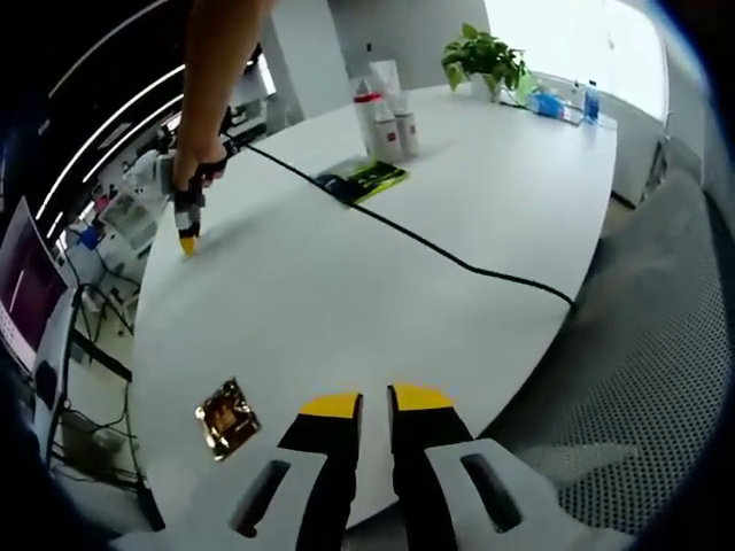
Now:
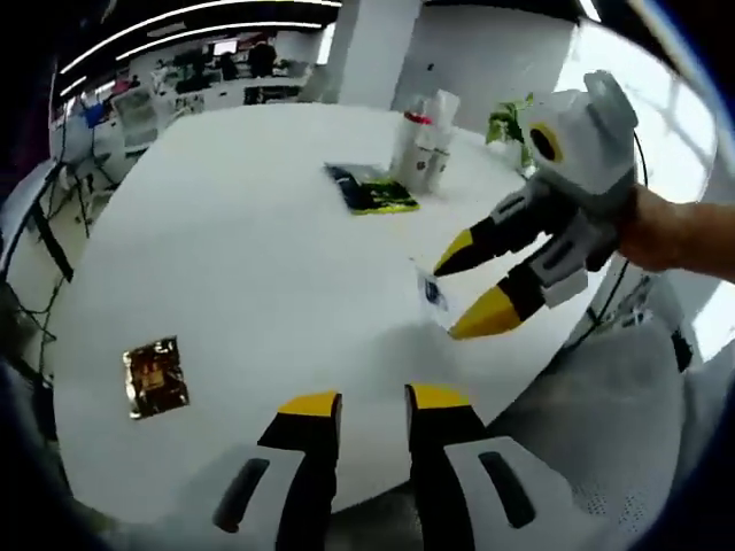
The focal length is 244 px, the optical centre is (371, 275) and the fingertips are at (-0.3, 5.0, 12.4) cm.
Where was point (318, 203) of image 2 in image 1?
[317, 212]
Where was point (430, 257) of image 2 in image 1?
[435, 214]
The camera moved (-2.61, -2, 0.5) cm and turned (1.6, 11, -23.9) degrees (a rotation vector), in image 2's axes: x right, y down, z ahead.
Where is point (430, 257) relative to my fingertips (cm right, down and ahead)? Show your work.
Match in image 1: (435, 214)
Lens distortion: too large to triangulate
Depth ≈ 29.2 cm
Right of the camera = (x - centre x) × depth / focal length = (430 - 371) × 29.2 / 244 = 7.1 cm
Down from the camera = (y - centre y) × depth / focal length = (257 - 275) × 29.2 / 244 = -2.2 cm
Offset = (right, down, depth) - fingertips = (7.1, -2.2, 29.2) - (-0.3, 5.0, 12.4) = (7.4, -7.2, 16.8) cm
Between the fingers? no
